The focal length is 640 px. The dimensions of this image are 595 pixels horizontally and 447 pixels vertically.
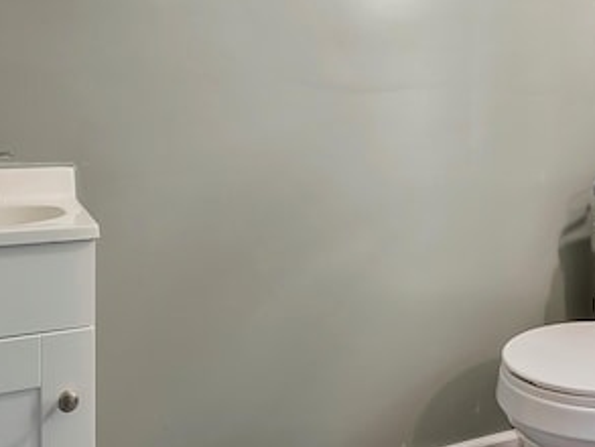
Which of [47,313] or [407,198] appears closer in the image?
[47,313]

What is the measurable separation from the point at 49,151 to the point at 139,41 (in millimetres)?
304

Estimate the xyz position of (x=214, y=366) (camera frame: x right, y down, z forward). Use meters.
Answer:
(-0.19, 0.33, 1.59)

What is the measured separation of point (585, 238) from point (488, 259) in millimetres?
368

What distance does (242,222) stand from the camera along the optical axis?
156 cm

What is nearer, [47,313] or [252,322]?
[47,313]

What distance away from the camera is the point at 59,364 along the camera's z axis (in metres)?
1.01

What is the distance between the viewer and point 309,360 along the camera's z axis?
1.69 m

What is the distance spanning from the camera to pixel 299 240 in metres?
1.63

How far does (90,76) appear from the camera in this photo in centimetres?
137

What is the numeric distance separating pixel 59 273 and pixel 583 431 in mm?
1013

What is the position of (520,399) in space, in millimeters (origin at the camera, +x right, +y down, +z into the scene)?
(464, 354, 1384)

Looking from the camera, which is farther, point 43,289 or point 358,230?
point 358,230

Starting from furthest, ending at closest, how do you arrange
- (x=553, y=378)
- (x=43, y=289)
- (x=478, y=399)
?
(x=478, y=399)
(x=553, y=378)
(x=43, y=289)

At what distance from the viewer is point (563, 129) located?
1888 mm

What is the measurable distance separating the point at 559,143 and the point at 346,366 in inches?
35.8

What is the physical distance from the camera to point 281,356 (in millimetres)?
1655

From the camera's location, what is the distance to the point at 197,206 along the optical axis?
151 centimetres

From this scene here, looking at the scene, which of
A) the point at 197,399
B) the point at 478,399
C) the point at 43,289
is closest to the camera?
the point at 43,289

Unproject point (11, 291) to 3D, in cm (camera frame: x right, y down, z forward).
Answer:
(-41, 9, 97)

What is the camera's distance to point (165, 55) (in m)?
1.42

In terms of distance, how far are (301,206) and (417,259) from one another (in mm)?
380

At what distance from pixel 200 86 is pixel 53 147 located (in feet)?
1.13
